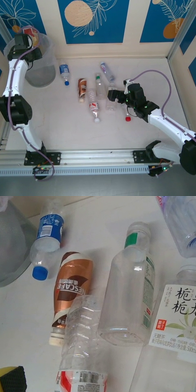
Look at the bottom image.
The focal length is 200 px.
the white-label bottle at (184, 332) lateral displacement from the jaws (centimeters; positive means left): -7
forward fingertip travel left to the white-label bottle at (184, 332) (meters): 0.11
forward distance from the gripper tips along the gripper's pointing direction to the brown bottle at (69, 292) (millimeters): 239
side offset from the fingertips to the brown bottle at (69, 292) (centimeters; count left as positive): 9
